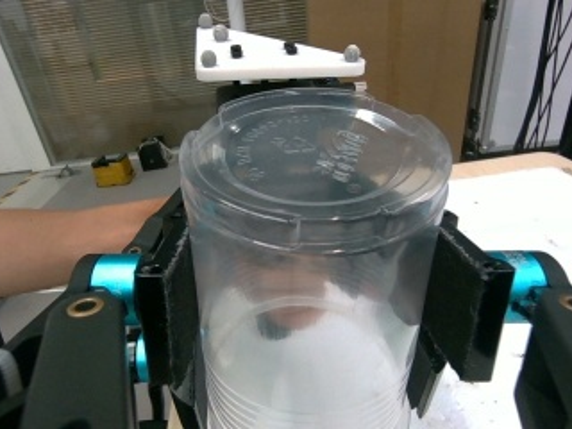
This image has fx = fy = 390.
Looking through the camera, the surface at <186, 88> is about 205.5 cm away.
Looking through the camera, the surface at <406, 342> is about 9.1 cm away.
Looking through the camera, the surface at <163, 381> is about 7.4 cm away.
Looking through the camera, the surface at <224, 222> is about 7.0 cm away.
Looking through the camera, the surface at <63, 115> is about 205.1 cm away.
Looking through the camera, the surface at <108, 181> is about 187.4 cm away.
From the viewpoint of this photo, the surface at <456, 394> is 28.1 cm away.
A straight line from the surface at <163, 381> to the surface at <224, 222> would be 3.4 cm long.
